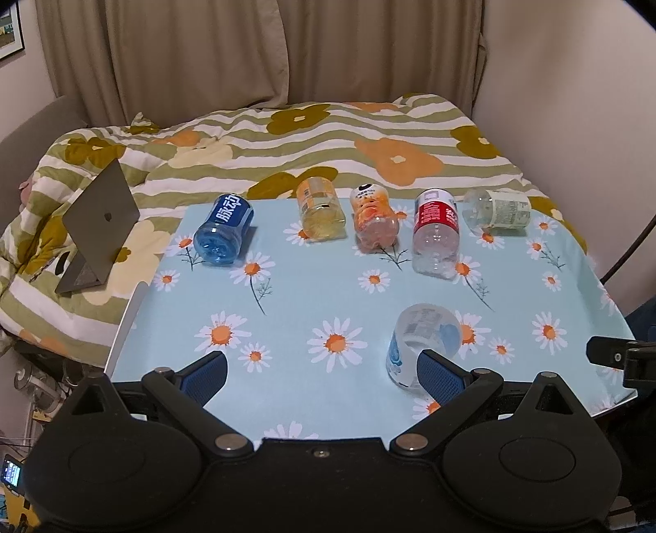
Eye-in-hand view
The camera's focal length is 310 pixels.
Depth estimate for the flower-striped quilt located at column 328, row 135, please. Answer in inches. roughly 37.3 in
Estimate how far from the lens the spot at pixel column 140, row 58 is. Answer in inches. roughly 39.6 in
